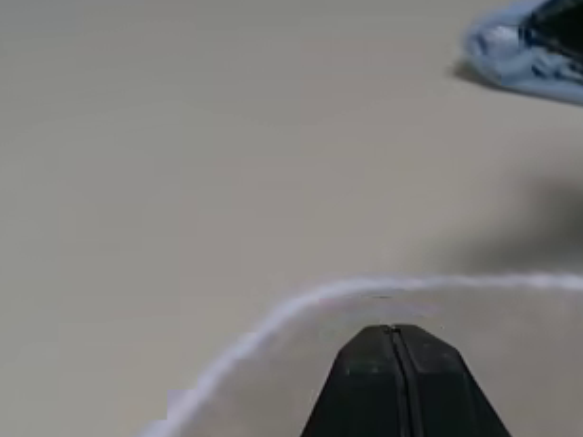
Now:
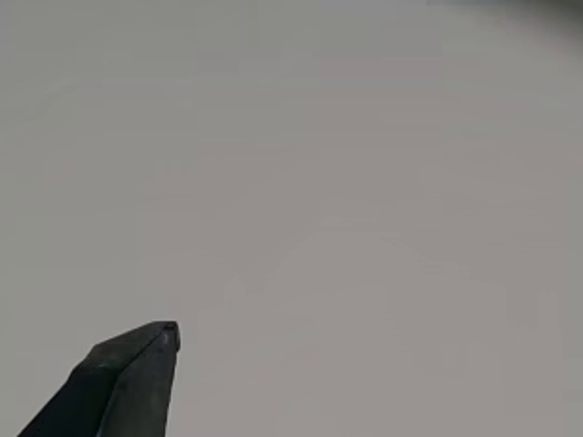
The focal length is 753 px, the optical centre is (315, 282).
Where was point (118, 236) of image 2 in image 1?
[259, 334]
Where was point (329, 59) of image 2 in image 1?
[486, 168]
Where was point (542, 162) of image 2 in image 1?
out of view
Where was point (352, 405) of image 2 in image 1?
out of view
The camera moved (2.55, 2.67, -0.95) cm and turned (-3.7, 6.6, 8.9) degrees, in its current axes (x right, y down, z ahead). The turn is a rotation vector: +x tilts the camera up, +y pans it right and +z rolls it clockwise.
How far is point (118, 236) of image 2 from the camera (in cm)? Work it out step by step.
In image 1: (259, 334)
Lens distortion: small
Corrected for the turn = (259, 334) rotated by (3.7, -6.6, -8.9) degrees = (176, 301)
Shift in y = 301 - 236 = 65 px
Pixels from centre = 301 - 282 = 19 px
Depth = (focal length * move down - pixels from centre * move ahead) / shift = (753 * 2.67 - 19 * (-0.95)) / 65 = (2010.51 - (-18.05)) / 65 = 2028.56 / 65 = 31.2 cm
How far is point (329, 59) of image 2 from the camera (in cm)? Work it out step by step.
In image 1: (486, 168)
Lens distortion: small
Corrected for the turn = (486, 168) rotated by (3.7, -6.6, -8.9) degrees = (375, 102)
Shift in x = 375 - 329 = 46 px
Pixels from centre = 375 - 315 = 60 px
Depth = (focal length * move right - pixels from centre * move ahead) / shift = (753 * 2.55 - 60 * (-0.95)) / 46 = (1920.15 - (-57)) / 46 = 1977.15 / 46 = 43.0 cm
